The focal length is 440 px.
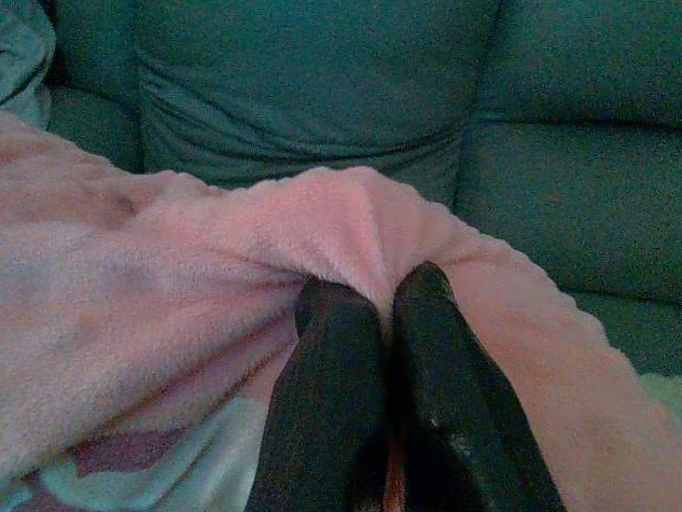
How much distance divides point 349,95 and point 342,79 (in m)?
0.022

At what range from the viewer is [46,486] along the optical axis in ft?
0.266

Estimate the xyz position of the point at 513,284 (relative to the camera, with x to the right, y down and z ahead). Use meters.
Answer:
(0.051, 0.008, 0.130)

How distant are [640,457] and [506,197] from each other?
0.579m

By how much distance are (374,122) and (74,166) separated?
46.3 centimetres

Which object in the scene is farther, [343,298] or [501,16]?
[501,16]

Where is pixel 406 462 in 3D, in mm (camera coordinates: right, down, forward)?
(10, 32, 67)

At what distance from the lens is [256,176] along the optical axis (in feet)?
1.992

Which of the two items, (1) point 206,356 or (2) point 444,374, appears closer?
(2) point 444,374

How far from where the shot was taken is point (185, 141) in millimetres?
608

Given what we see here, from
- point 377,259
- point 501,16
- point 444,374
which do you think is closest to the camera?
point 444,374

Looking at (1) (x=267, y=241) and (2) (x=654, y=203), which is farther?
(2) (x=654, y=203)

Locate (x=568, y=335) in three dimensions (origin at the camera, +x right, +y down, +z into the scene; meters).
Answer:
(0.061, 0.021, 0.117)

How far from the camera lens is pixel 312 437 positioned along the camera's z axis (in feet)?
0.186

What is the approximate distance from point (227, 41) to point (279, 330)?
0.544 meters

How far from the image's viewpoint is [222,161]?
1.982ft

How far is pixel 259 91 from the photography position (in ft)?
1.853

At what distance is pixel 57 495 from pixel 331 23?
548 mm

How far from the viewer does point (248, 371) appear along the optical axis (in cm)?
9.8

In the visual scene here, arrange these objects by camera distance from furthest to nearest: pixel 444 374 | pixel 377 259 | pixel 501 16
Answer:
pixel 501 16 > pixel 377 259 > pixel 444 374

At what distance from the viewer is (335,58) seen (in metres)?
0.541

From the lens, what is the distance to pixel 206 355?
9.3 centimetres

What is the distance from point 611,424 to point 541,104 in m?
0.596
